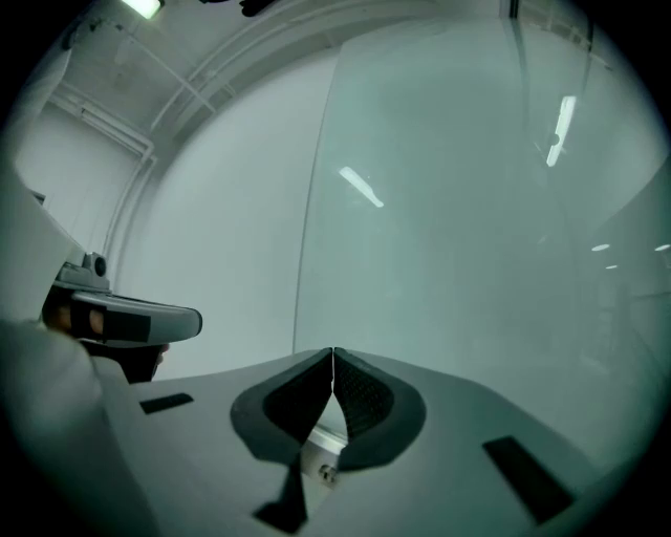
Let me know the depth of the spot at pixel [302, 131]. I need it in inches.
17 in
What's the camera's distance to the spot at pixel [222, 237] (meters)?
0.38 m
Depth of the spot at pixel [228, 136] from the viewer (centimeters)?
45 cm
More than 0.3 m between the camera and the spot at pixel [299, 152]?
Yes
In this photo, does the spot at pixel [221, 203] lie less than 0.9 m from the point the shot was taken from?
Yes
